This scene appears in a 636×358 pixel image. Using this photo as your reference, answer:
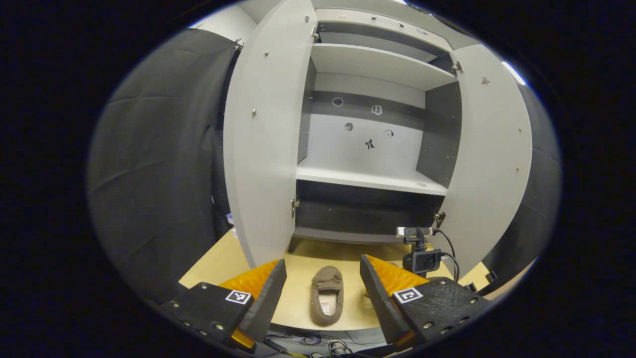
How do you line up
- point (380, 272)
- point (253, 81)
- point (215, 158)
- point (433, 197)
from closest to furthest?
point (380, 272)
point (253, 81)
point (433, 197)
point (215, 158)

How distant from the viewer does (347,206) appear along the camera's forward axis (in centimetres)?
62.5

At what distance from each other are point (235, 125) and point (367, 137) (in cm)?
56.5

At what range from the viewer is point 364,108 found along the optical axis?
1.829 ft

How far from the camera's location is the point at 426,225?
1.447 feet

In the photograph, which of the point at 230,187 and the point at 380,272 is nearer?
the point at 380,272

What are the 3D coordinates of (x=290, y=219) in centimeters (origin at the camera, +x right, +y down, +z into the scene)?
(-7.2, 11.3, 39.1)

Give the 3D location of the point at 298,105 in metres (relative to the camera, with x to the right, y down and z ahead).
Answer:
(-0.045, -0.197, 0.324)

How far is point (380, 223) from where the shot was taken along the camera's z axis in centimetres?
51.2

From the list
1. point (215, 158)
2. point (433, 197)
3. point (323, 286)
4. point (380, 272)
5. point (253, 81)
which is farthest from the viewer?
point (215, 158)

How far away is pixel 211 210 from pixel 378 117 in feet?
3.862

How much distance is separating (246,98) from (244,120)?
0.026 meters

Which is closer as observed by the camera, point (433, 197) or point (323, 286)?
point (323, 286)

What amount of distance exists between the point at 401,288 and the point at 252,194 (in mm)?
190

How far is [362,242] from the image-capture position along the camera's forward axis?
1.361 feet

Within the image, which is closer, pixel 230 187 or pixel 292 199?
pixel 230 187

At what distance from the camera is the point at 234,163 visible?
139mm

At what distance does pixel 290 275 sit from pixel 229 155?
42.7 centimetres

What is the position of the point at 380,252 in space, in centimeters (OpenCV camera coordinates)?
(23.1, 30.2, 49.9)

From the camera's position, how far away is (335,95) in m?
0.550

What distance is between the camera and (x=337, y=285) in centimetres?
31.7

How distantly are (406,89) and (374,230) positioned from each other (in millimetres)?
668

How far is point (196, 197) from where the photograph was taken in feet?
2.580
